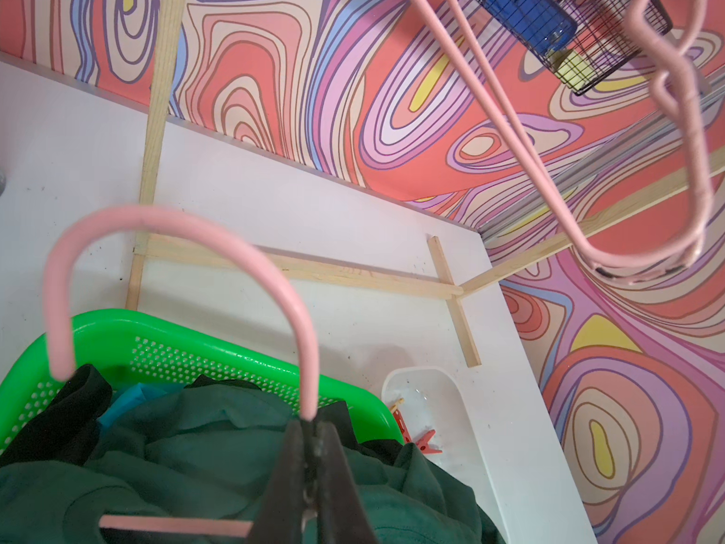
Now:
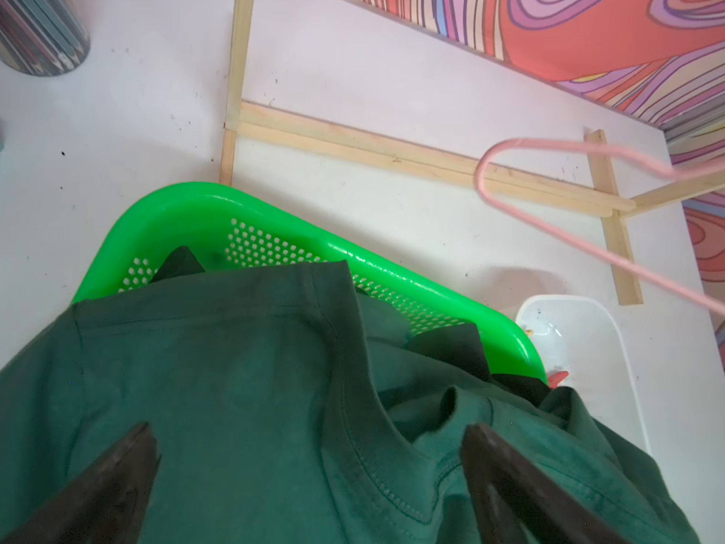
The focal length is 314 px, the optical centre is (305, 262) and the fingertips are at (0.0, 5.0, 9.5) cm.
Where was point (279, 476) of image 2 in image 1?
out of view
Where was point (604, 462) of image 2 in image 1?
[426, 510]
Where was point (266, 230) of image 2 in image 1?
[167, 343]
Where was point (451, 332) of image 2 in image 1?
[326, 410]
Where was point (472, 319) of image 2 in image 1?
[343, 398]
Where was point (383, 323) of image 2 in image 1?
[268, 413]
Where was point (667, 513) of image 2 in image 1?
[480, 542]
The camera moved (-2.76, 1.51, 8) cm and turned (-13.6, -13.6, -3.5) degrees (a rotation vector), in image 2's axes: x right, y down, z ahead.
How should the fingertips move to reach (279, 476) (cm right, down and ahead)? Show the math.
Same point in image 1: out of view, so can't triangulate
Estimated depth ≈ 16.3 cm
Right of the camera ≈ -1.4 cm
Down from the camera ≈ 10.4 cm
Offset = (right, down, depth) - fingertips = (-1.4, 10.4, 16.3) - (0.0, 5.0, 9.5) = (-1.4, 5.4, 6.8) cm
Would closing now pinch that exact spot? no
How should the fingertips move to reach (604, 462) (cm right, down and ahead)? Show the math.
Same point in image 1: (426, 510)
Lens distortion: small
Corrected for the turn = (426, 510) rotated by (13.6, 13.6, 3.5) degrees = (482, 434)
Parallax in x = 482 - 604 = -122 px
Pixels from centre = 482 - 305 = 177 px
Depth = (focal length · move right - pixels from centre · move ahead) / parallax = (314 · (-2.76) - 177 · 8) / (-122) = (-866.64 - 1416) / (-122) = -2282.64 / (-122) = 18.7 cm
Right of the camera ≈ 17.8 cm
Down from the camera ≈ 11.2 cm
Offset = (right, down, depth) - fingertips = (17.8, 11.2, 18.7) - (0.0, 5.0, 9.5) = (17.8, 6.2, 9.2) cm
Would closing now pinch that exact spot? no
